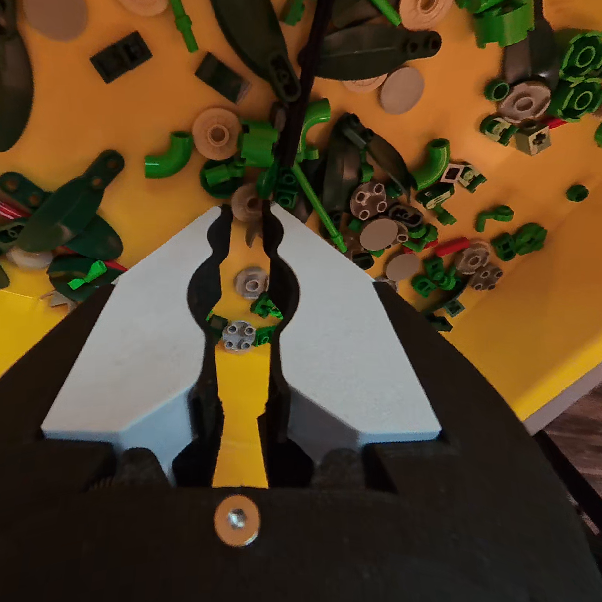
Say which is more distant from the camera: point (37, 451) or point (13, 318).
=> point (13, 318)
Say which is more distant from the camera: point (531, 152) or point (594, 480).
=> point (594, 480)
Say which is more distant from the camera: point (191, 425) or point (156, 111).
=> point (156, 111)
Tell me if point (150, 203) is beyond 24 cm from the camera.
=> no
